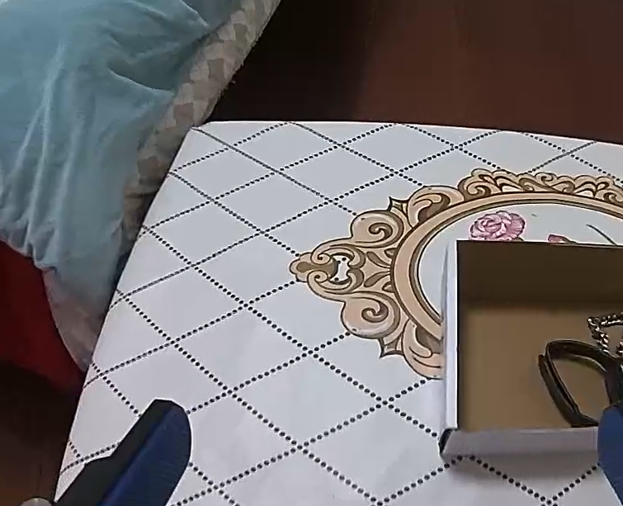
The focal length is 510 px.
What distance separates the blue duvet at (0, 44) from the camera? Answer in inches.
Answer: 14.8 inches.
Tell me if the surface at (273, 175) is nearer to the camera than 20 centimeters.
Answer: No.
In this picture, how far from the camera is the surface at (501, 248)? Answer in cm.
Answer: 30.6 centimeters.
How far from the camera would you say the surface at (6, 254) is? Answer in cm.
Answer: 43.3 centimeters.
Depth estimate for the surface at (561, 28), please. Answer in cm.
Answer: 131.7 centimeters.
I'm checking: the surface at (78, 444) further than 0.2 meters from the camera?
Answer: Yes.
